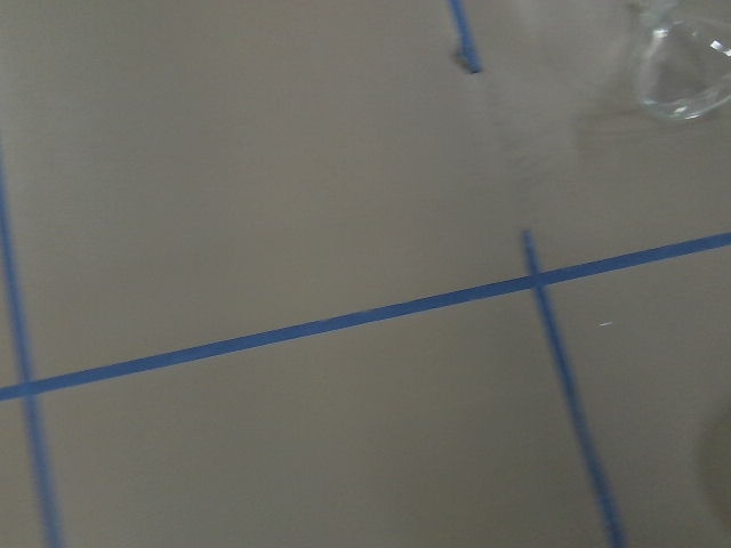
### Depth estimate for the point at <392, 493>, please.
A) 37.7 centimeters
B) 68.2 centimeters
A

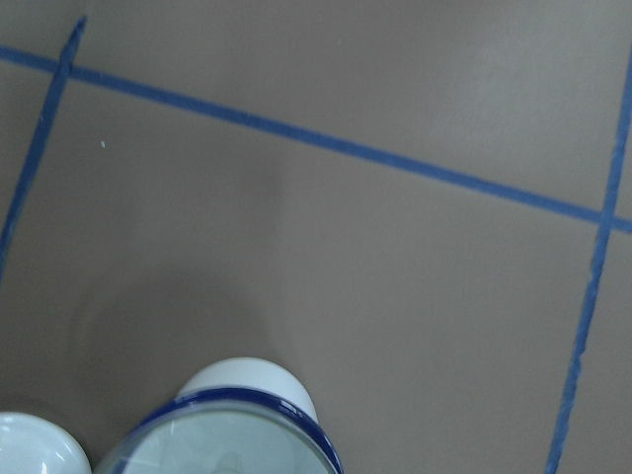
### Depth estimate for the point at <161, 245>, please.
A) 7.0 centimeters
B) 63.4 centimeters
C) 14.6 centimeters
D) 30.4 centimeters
D

